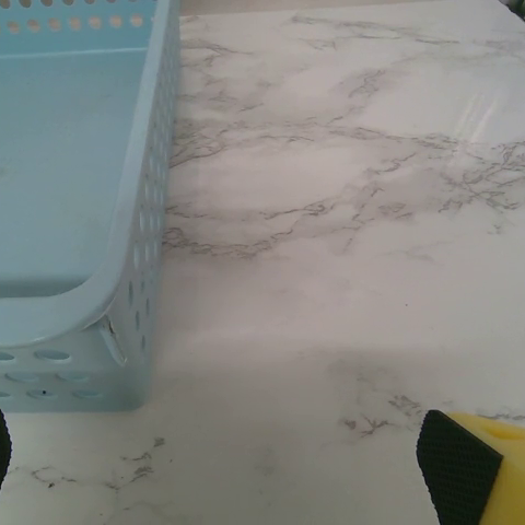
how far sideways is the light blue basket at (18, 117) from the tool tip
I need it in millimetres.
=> 122 millimetres left
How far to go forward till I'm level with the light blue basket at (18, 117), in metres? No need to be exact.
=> ~0.21 metres
